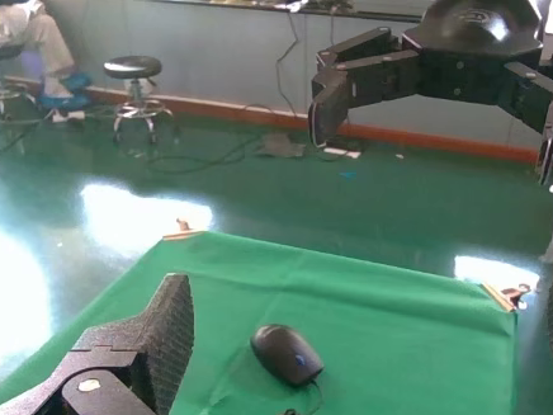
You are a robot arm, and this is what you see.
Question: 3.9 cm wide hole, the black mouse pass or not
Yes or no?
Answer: No.

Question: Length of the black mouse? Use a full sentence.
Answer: The span of the black mouse along its longest direction is 9.6 cm.

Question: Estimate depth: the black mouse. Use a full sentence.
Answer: In this image, the depth of the black mouse is roughly 66.2 cm.

